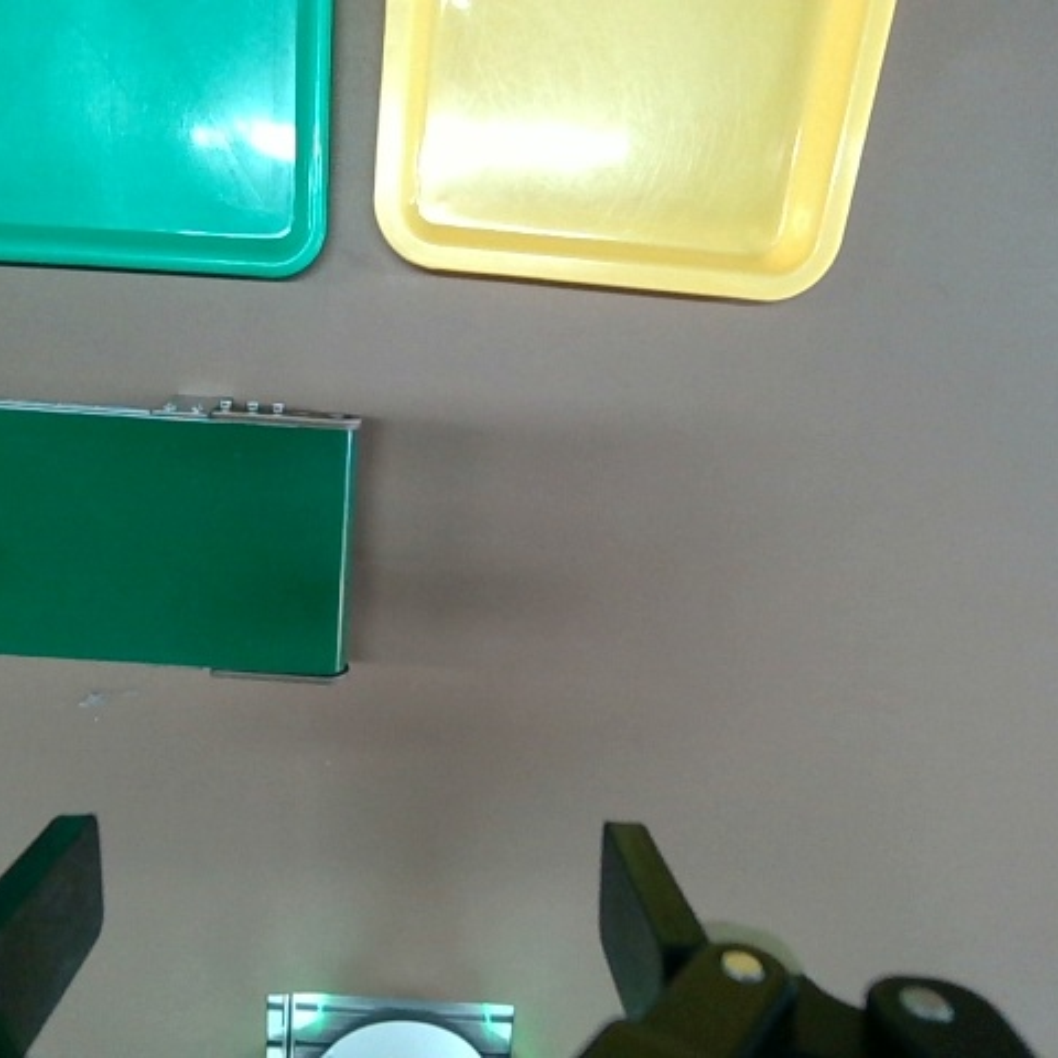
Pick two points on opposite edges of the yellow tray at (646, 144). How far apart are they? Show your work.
True size ≈ 26.7 cm
Opposite edges: (378, 149), (860, 149)
Size in the image = 860 - 378 = 482 px
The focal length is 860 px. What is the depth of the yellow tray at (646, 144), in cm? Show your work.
Distance = focal length × true size / size in the image = 860 × 26.7 / 482 = 47.6 cm
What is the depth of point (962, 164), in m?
0.491
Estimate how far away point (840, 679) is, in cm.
58.9
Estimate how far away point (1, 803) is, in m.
0.623
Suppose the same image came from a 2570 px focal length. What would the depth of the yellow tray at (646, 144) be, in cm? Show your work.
Distance = focal length × true size / size in the image = 2570 × 26.7 / 482 = 142.4 cm
